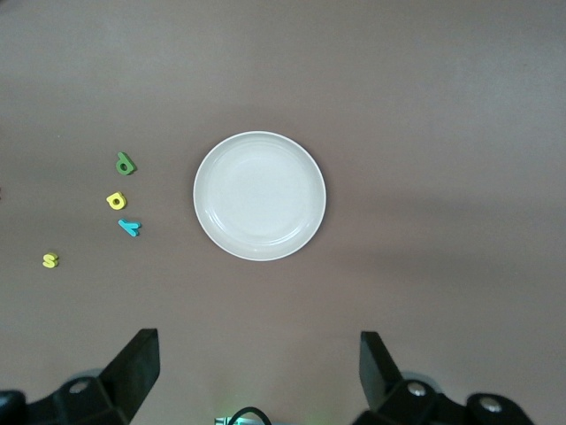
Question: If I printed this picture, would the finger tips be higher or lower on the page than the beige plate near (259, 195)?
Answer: lower

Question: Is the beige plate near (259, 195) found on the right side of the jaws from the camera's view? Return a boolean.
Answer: false

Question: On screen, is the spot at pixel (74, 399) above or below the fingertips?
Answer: below

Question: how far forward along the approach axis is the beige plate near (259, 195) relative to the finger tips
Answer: 38 centimeters

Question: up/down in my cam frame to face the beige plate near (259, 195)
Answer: up

